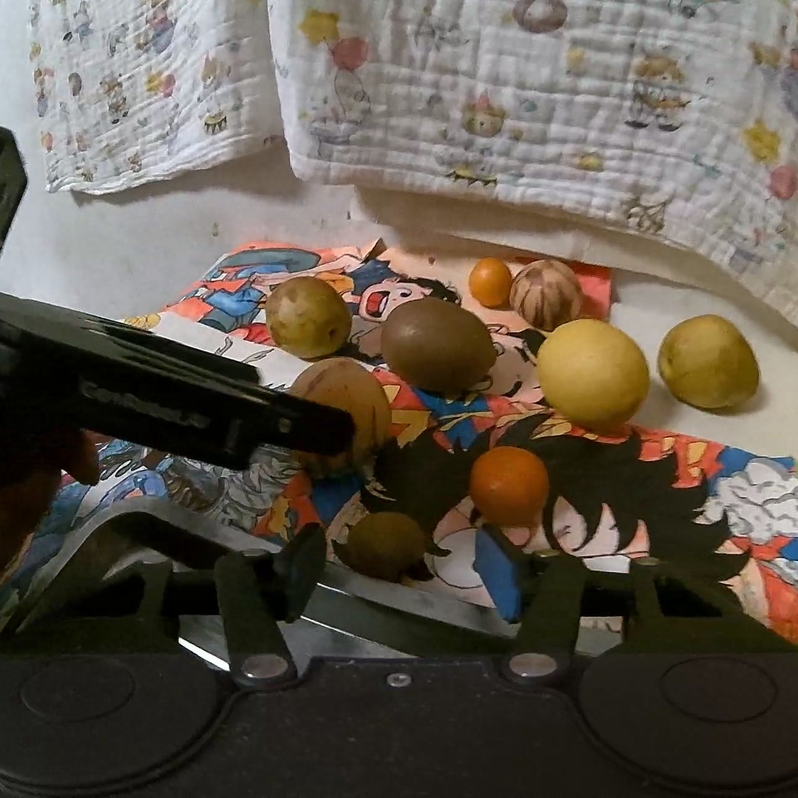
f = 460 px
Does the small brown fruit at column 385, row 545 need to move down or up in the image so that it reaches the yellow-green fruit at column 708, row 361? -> Up.
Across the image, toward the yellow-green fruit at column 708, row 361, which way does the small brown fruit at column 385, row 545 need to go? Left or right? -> Right.
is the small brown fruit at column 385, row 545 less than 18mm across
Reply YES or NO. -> NO.
